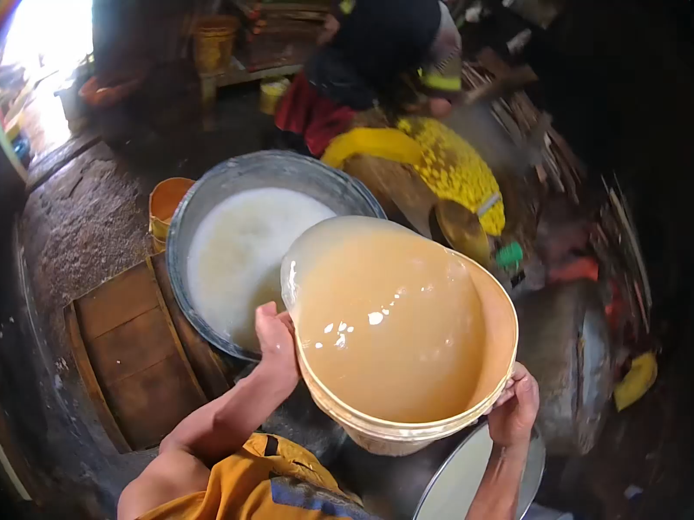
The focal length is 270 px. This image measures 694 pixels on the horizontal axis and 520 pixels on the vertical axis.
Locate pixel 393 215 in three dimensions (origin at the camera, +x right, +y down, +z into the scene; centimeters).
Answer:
(17.6, -17.1, 100.6)

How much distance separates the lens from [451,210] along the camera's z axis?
0.97 meters

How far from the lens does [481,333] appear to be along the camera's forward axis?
1.283 ft

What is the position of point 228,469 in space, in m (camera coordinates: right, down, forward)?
(-0.130, 0.229, 0.203)

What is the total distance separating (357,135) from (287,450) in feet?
3.37

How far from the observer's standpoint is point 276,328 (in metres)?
0.34

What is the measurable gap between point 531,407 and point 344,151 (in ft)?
3.28

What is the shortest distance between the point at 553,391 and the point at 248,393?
5.391 ft

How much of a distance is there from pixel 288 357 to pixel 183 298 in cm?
34.0

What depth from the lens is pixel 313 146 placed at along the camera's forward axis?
47.41 inches

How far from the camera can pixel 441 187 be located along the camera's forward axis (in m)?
1.28

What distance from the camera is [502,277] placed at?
41.11 inches

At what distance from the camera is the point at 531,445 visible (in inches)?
28.94

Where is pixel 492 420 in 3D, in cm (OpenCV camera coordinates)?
(20.2, 22.2, 28.2)

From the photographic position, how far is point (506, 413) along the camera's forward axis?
27.2cm

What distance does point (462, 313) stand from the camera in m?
0.39
